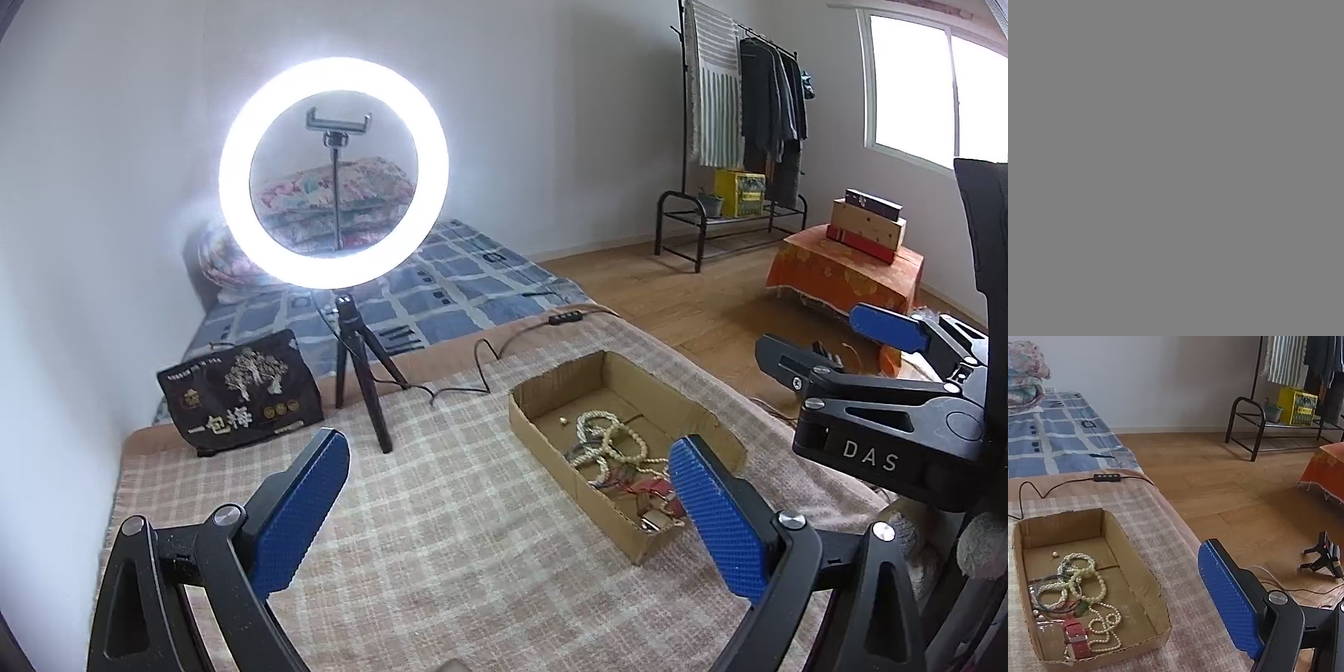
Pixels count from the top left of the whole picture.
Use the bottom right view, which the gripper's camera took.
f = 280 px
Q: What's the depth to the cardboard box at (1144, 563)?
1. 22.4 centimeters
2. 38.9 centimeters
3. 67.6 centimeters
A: 2. 38.9 centimeters
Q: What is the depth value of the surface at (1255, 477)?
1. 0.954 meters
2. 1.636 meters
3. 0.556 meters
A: 2. 1.636 meters
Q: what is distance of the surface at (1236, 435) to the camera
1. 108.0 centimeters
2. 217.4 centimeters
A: 2. 217.4 centimeters
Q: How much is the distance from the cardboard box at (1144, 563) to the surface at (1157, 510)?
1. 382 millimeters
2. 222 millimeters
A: 2. 222 millimeters
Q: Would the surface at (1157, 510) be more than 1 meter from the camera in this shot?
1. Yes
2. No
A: 2. No
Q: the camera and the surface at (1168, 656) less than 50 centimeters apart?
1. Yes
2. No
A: 1. Yes
